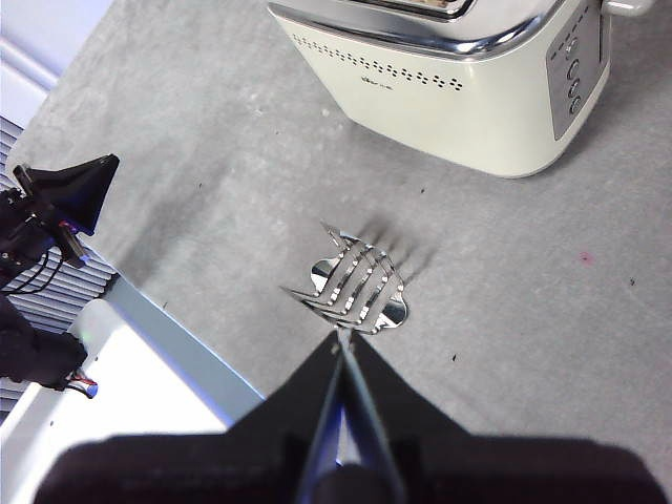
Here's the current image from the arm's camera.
Prompt: distance the surface at (77, 419) and the surface at (354, 488)
Response: approx. 62.3 centimeters

Prompt: Compute the depth of the surface at (77, 419) in camera coordinates.
Response: approx. 57.5 centimeters

Prompt: Check which of the surface at (453, 19) and the surface at (14, 57) is farther from the camera.
Response: the surface at (14, 57)

Prompt: Which is closest to the camera between the surface at (147, 153) and the surface at (354, 488)?
Response: the surface at (354, 488)

